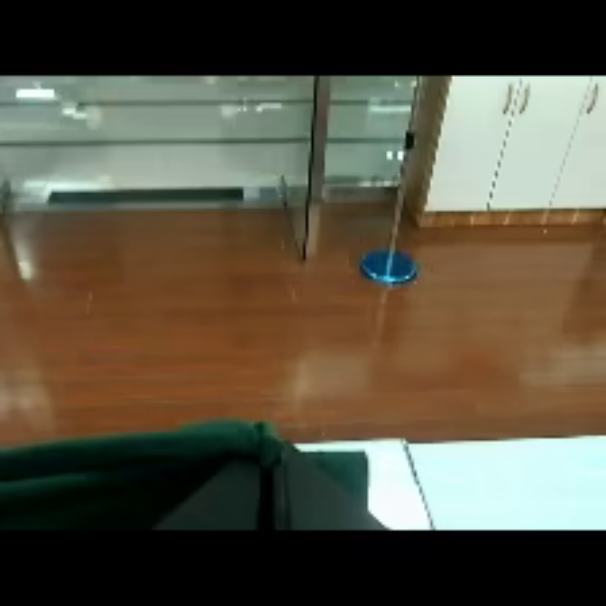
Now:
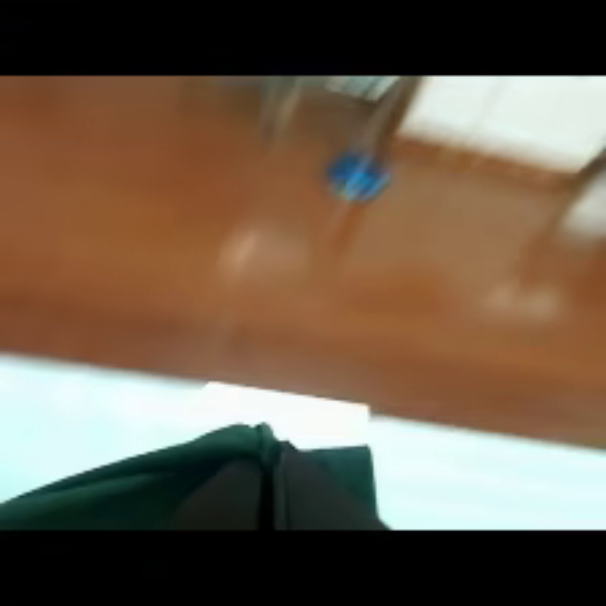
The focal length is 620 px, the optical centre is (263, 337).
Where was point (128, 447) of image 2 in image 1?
hidden
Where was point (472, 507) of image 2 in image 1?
[545, 494]
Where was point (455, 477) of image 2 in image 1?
[522, 472]
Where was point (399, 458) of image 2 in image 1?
[462, 464]
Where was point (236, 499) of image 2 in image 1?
on the gripper
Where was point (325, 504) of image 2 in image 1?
on the gripper
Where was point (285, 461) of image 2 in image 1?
on the gripper
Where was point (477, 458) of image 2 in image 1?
[540, 453]
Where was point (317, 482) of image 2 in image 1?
on the gripper
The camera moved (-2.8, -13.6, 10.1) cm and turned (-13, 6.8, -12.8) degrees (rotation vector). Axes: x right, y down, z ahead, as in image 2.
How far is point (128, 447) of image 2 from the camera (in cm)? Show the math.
Same point in image 1: hidden, so can't triangulate
Depth ≈ 71.0 cm
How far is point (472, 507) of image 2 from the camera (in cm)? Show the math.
Same point in image 1: (545, 494)
Lens distortion: small
Corrected for the turn = (545, 494) rotated by (13, -6.8, 12.8) degrees = (429, 393)
Disparity in y = 393 - 507 = -114 px
Pixels from centre = 393 - 337 = 56 px
Depth = (focal length × move down - pixels from centre × move ahead) / disparity = (620 × (-13.6) - 56 × 10.1) / (-114) = (-8432 - 565.6) / (-114) = -8997.6 / (-114) = 78.9 cm
